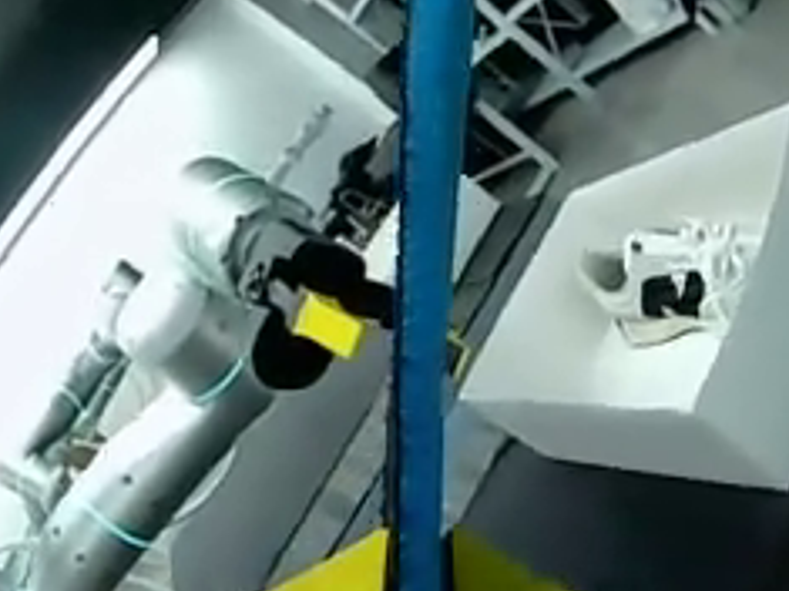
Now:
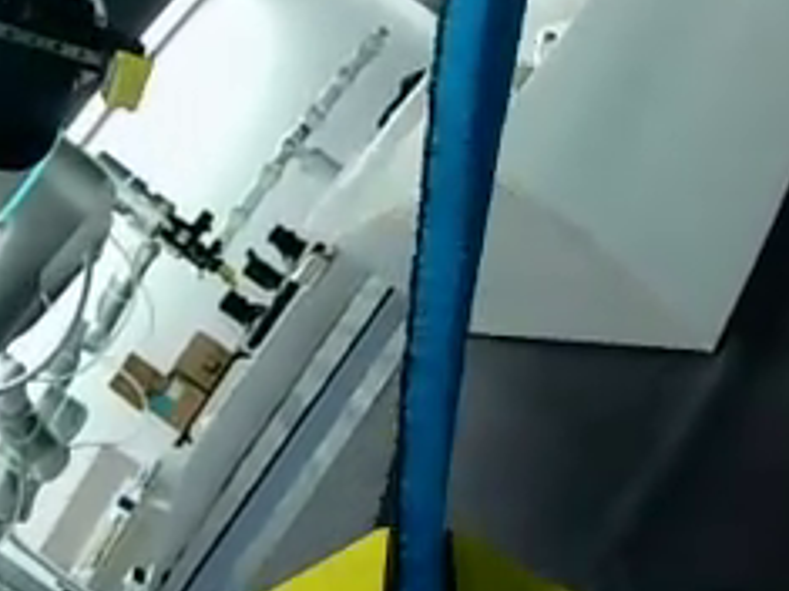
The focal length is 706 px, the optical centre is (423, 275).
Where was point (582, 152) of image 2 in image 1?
[735, 392]
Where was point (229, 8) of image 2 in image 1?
[171, 82]
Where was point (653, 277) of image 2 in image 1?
[763, 452]
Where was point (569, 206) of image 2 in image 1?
[729, 423]
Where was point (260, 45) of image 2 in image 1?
[202, 122]
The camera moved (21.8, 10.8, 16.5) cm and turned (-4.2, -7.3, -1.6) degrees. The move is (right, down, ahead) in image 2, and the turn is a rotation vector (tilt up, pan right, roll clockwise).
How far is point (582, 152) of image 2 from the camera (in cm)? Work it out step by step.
Same point in image 1: (735, 392)
Lens distortion: too large to triangulate
Estimated depth ≈ 28.0 cm
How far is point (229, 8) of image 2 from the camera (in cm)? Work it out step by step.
Same point in image 1: (171, 82)
Lens distortion: too large to triangulate
Estimated depth ≈ 455.6 cm
